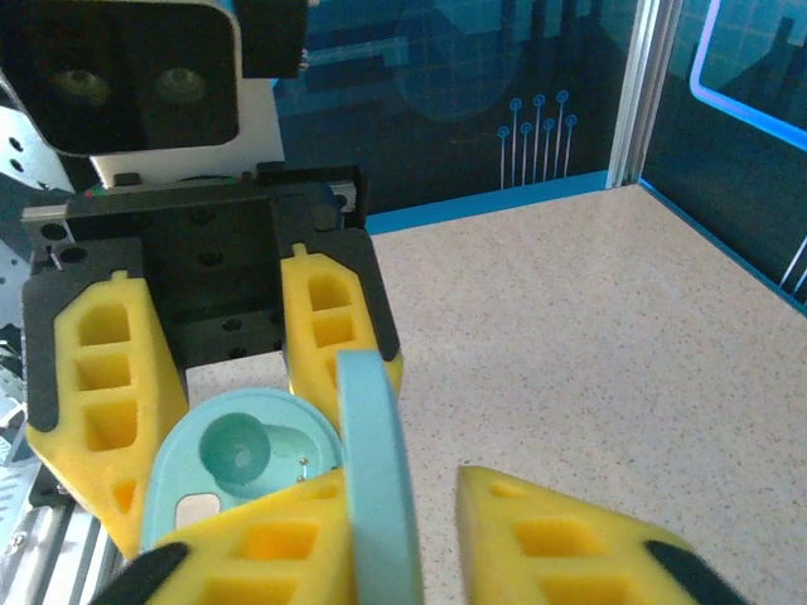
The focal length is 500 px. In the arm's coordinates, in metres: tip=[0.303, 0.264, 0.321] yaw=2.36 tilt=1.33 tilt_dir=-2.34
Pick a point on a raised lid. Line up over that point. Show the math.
Raised lid: pixel (378, 503)
Spot straight below the gripper: (412, 490)
Gap right in the picture ≈ -0.004 m
Gap up in the picture ≈ -0.013 m
Picture right, in the arm's axes = (cos(yaw), sin(yaw)) = (cos(2.36), sin(2.36)) = (-0.710, 0.704)
Picture up, in the arm's axes = (-sin(yaw), cos(yaw)) = (-0.704, -0.710)
Move = gap right · picture right + gap up · picture up = -0.004 · (-0.710, 0.704) + (-0.013) · (-0.704, -0.710) = (0.012, 0.006) m
Goal = tip + move = (0.303, 0.264) + (0.012, 0.006) = (0.315, 0.270) m
Distance to move = √(0.012² + 0.006²) = 0.013 m
Lined up to begin with (within 0.02 m)? 0.013 < 0.02, so yes
